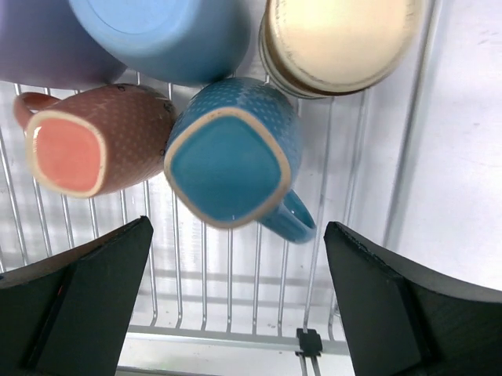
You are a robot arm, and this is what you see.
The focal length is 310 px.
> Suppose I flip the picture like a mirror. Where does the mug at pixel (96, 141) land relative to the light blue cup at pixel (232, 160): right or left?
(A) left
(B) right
(B)
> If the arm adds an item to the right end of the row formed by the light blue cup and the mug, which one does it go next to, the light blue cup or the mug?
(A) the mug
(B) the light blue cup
(B)
